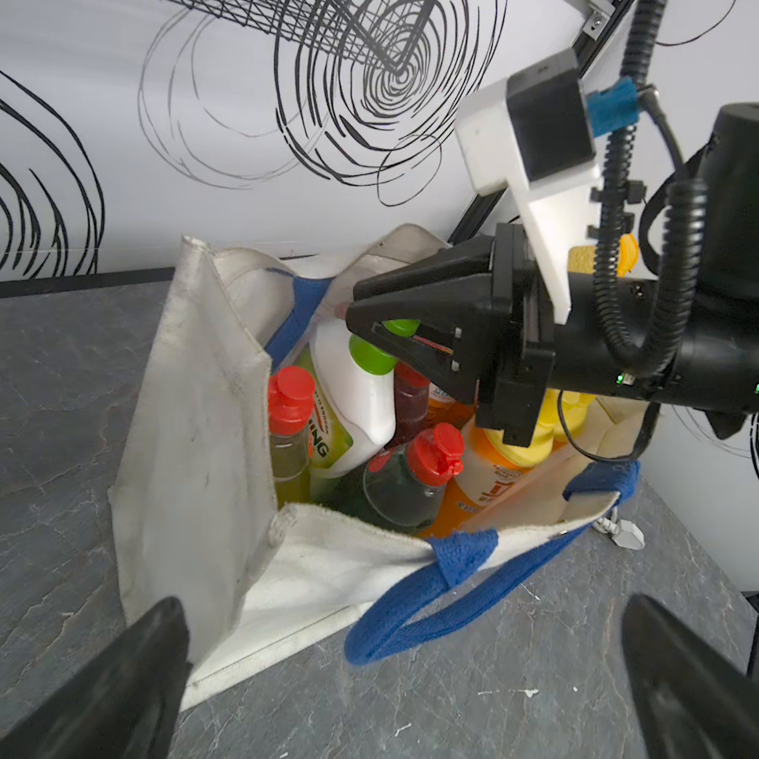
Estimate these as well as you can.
[request] Relative to my gripper, is the white bottle at pixel (356, 398) on the left or the right?
[reply] left
[request] What's the camera depth reading for the white bottle at pixel (356, 398), in millimeters?
[reply] 270 millimeters
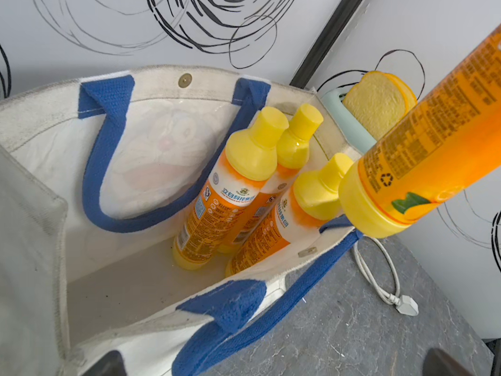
[request] Relative to my gripper, is the shopping bag at pixel (19, 207) on the left or the right?
[reply] left
[request] What's the camera depth reading for the shopping bag at pixel (19, 207), in millimeters?
[reply] 163 millimeters
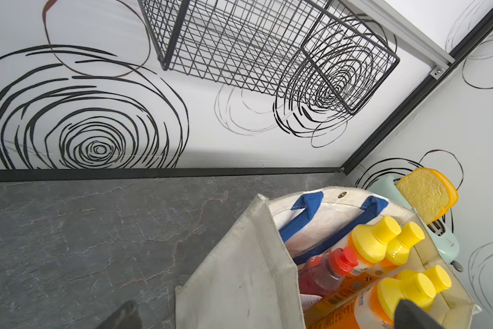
[request] Relative to my gripper, is the white shopping bag at pixel (238, 288) on the left or the right?
[reply] left
[request] What's the camera depth reading for the white shopping bag at pixel (238, 288), in millimeters?
[reply] 279 millimeters
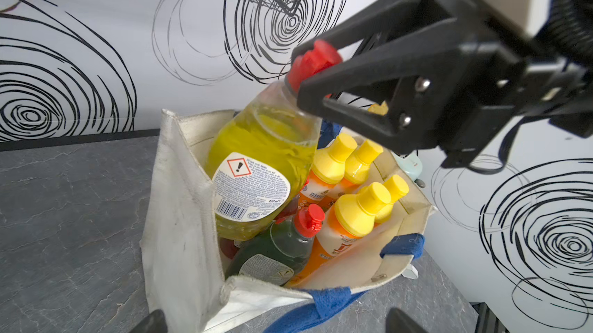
[request] What's the camera depth reading for the yellow dish soap bottle at pixel (262, 162), in millimeters?
[reply] 175 millimeters
